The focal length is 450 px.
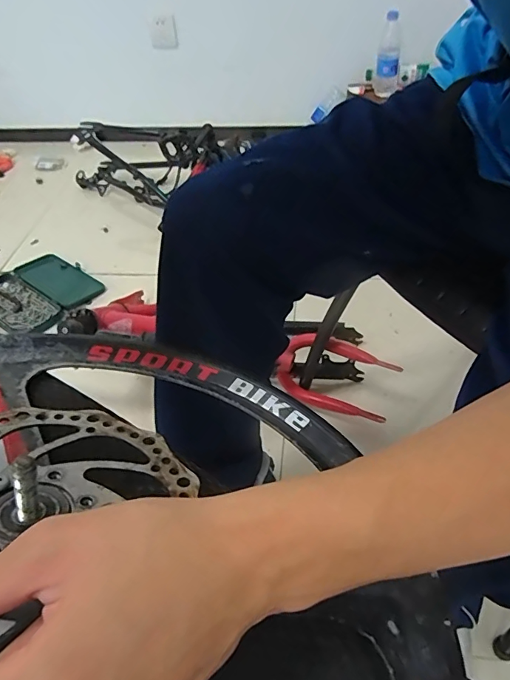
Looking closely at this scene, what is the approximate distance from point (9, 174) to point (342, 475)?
186.6 cm

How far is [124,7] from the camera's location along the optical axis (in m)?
1.465

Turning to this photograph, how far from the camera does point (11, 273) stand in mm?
1217

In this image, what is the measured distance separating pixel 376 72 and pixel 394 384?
3.527 feet

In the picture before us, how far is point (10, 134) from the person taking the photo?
1.884 m

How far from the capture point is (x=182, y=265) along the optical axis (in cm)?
41.6

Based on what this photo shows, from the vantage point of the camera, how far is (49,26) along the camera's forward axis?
4.772ft

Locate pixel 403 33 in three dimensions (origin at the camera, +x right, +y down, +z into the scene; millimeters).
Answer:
(447, -910, 1397)

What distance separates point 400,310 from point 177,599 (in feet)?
3.139

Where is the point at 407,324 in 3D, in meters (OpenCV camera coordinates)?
(0.338, -0.032, 0.987)

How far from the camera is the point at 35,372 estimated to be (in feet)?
1.168

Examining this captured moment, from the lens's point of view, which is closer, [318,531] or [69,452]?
[318,531]

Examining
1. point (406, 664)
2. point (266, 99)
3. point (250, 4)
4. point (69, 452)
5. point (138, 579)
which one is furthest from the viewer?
point (266, 99)

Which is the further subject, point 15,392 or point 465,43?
point 465,43

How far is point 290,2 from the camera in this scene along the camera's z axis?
1.578m

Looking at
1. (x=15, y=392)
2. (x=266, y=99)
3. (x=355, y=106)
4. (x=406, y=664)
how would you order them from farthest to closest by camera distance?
1. (x=266, y=99)
2. (x=355, y=106)
3. (x=15, y=392)
4. (x=406, y=664)

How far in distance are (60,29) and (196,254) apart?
1.456 metres

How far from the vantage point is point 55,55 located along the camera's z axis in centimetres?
152.8

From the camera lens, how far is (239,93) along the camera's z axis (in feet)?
5.646

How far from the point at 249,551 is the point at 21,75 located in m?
1.858

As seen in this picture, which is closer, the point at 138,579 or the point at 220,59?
the point at 138,579

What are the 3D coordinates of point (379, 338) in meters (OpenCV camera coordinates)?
(0.281, -0.002, 1.005)

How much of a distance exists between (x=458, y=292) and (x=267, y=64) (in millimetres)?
1534
